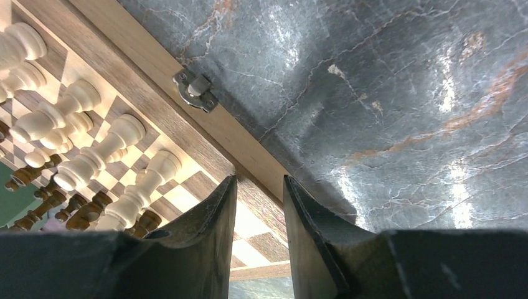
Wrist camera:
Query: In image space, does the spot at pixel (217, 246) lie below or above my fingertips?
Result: below
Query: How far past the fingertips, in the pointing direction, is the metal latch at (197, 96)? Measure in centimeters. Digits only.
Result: 2.8
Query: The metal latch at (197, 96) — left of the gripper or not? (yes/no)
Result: yes
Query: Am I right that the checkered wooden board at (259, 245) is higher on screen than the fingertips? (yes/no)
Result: no
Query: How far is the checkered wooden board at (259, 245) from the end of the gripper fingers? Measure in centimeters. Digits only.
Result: 6.8
